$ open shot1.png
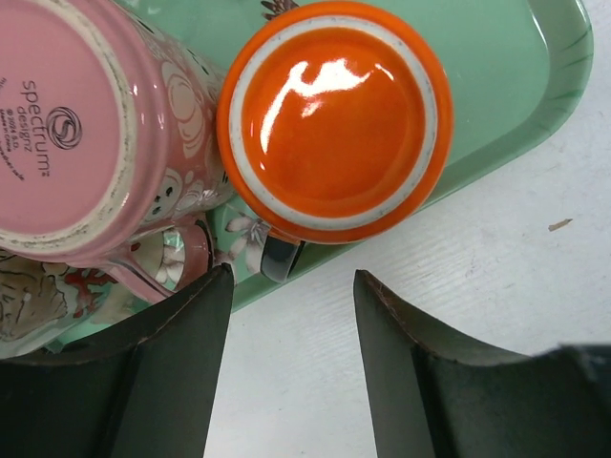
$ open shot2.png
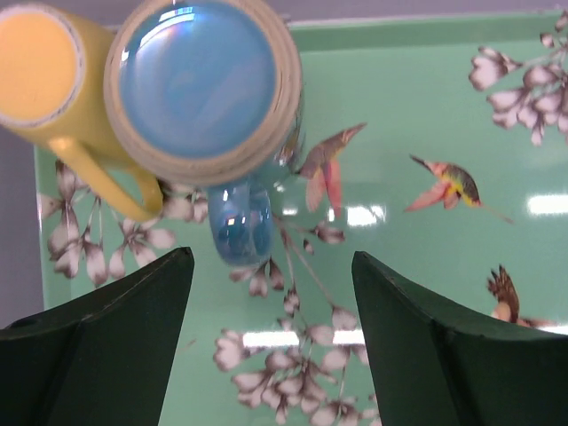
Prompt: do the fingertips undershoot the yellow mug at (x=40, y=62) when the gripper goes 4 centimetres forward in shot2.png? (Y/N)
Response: Y

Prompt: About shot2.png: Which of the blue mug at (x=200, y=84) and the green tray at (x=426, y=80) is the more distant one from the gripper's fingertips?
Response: the green tray

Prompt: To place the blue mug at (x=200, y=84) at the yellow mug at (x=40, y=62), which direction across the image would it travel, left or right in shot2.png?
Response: left

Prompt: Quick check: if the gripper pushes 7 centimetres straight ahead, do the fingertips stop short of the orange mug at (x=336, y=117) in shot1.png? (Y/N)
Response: N

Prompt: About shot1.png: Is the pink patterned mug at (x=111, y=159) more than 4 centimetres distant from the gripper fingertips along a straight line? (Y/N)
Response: Y

